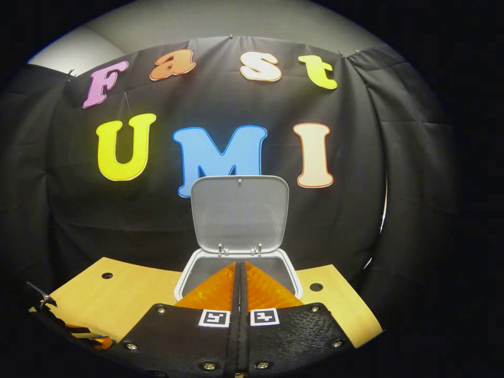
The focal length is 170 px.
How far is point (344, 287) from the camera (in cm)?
48.4
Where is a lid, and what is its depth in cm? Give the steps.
Pixel: (238, 202)
Opposite edges: (192, 214), (286, 214)
Apparent size = 286 - 192 = 94 px
Real size ≈ 19.6 cm
Depth = focal length · real size / apparent size = 170 · 19.6 / 94 = 35.4 cm
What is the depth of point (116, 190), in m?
0.577
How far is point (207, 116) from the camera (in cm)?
58.1
